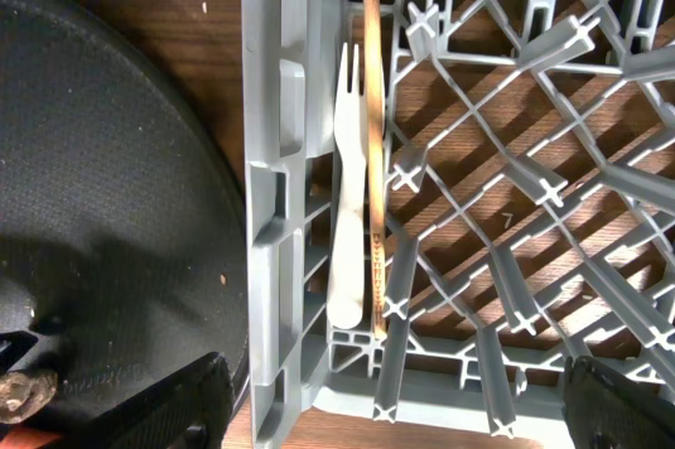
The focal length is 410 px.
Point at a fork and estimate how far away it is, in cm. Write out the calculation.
Position in the image: (345, 290)
Opposite edges: (344, 328), (355, 46)
Span in the image = √((355 - 344)² + (328 - 46)²) = 282 px
True span ≈ 16.4 cm
Depth = focal length × true span / span in the image = 410 × 16.4 / 282 = 23.8 cm
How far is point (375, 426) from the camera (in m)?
0.30
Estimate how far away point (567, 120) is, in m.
0.21
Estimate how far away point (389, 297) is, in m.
0.17
